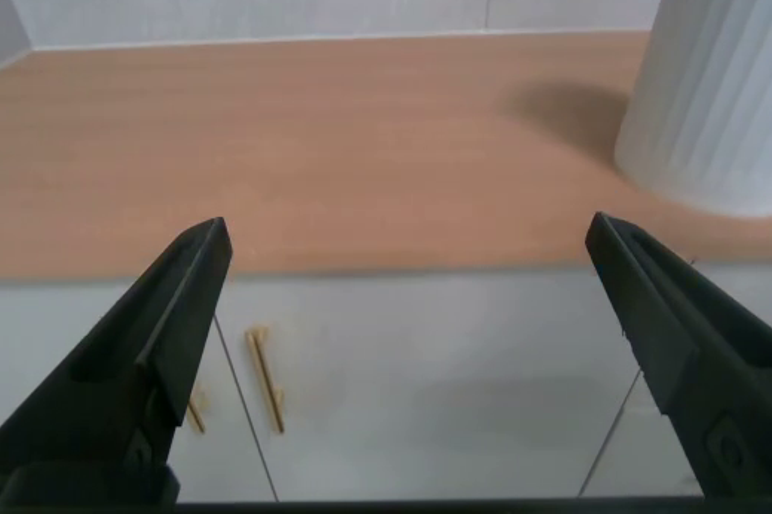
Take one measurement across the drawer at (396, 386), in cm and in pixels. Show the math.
True span ≈ 39.9 cm
Edges: (242, 390), (630, 382)
Span in the image = √((630 - 242)² + (390 - 382)²) = 388 px
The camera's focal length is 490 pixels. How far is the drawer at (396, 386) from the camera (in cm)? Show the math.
Distance from the camera = focal length · true span / span in the image = 490 · 39.9 / 388 = 50.4 cm
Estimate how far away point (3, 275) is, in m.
0.36
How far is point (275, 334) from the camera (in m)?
0.42
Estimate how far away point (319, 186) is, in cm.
43.9
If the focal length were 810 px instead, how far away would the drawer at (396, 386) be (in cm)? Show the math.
Distance from the camera = focal length · true span / span in the image = 810 · 39.9 / 388 = 83.3 cm
